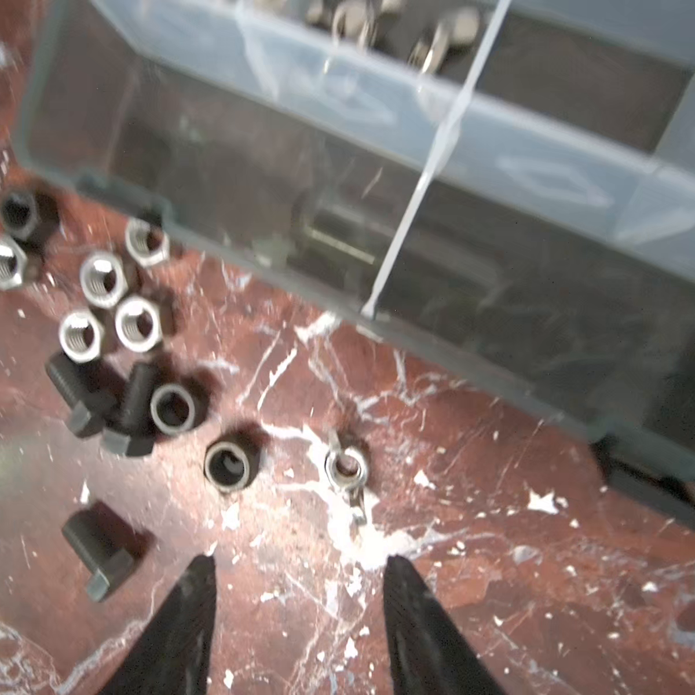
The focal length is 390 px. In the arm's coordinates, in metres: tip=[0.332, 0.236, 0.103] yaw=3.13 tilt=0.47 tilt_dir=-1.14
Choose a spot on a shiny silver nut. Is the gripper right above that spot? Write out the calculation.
Shiny silver nut: at (79, 329)
Going straight down, the gripper lands at: (331, 456)
Gap right in the picture ≈ -0.128 m
Gap up in the picture ≈ 0.056 m
Picture right, in the arm's axes = (cos(yaw), sin(yaw)) = (cos(3.13), sin(3.13)) = (-1.000, 0.012)
Picture up, in the arm's axes = (-sin(yaw), cos(yaw)) = (-0.012, -1.000)
Move = gap right × picture right + gap up × picture up = -0.128 × (-1.000, 0.012) + 0.056 × (-0.012, -1.000) = (0.127, -0.058) m
Target = tip + move = (0.332, 0.236) + (0.127, -0.058) = (0.459, 0.178) m
Length of the move = √(0.127² + (-0.058)²) = 0.140 m
Lined up (within 0.02 m)? 0.140 ≥ 0.02, so no
